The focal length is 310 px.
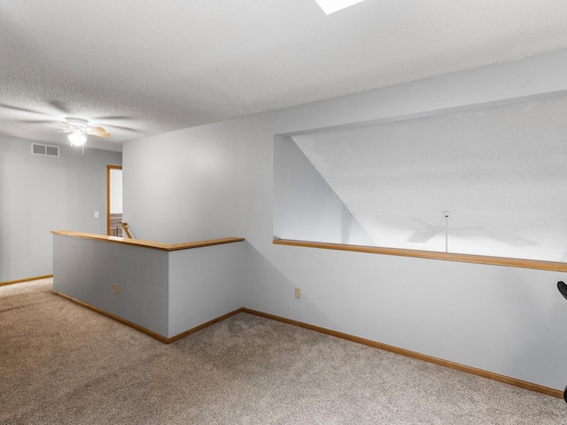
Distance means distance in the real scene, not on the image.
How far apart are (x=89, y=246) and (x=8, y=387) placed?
1.84 m

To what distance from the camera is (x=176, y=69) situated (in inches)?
97.9

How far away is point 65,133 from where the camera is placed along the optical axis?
4800mm

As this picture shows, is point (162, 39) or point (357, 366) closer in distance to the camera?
point (162, 39)

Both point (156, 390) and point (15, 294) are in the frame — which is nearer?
point (156, 390)

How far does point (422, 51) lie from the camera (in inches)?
84.7

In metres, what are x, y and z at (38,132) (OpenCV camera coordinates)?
(-3.69, -1.20, 4.66)

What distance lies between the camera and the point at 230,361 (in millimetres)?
2613

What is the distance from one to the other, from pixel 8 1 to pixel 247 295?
3.22 metres

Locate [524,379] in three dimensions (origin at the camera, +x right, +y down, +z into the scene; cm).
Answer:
(181, 125, 227)

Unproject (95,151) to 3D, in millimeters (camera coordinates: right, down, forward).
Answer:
(-3597, -1162, 5904)

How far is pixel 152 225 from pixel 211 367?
3094 mm

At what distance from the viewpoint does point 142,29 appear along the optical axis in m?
1.91

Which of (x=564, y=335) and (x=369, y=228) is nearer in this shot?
(x=564, y=335)

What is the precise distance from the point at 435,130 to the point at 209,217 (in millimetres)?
2931

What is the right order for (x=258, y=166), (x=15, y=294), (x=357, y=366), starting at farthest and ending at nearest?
(x=15, y=294) > (x=258, y=166) > (x=357, y=366)

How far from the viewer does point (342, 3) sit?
5.45ft

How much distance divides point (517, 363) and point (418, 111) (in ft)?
6.97

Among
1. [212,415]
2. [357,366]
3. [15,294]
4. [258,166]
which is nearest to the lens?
[212,415]

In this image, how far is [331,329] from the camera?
125 inches

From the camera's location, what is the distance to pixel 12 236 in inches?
195

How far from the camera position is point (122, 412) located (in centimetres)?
198

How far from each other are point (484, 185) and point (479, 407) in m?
2.23
